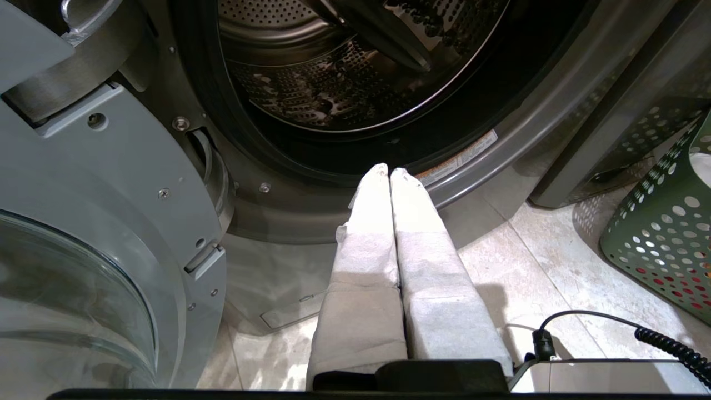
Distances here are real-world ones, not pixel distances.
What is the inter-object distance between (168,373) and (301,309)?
0.358 meters

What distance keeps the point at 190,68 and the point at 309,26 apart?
576 mm

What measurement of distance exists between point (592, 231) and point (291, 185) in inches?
29.55

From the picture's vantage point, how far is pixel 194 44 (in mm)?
246

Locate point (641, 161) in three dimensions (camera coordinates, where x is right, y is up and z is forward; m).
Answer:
(0.608, 0.084, 0.770)

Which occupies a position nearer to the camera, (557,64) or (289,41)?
(557,64)

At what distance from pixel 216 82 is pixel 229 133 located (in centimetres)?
4.8

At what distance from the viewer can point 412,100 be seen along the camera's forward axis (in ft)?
1.752

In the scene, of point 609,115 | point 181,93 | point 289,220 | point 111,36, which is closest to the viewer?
point 111,36

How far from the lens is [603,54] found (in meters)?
0.456

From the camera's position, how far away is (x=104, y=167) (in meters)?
0.181

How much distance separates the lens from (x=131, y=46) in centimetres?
18.3

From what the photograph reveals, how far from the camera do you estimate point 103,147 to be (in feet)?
0.582

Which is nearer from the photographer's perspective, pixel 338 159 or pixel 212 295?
pixel 212 295

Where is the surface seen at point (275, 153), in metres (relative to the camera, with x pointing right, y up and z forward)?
(-0.079, 0.046, 0.350)

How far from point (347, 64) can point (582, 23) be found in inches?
16.43

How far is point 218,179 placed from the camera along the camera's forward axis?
0.984 ft

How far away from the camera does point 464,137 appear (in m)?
0.478

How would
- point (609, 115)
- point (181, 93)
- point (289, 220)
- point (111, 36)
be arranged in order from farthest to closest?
1. point (609, 115)
2. point (289, 220)
3. point (181, 93)
4. point (111, 36)

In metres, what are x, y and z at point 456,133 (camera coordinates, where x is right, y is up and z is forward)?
(0.133, 0.091, 0.485)

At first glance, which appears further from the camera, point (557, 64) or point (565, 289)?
point (565, 289)

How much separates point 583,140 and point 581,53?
247 mm

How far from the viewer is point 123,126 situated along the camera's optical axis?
0.600 feet
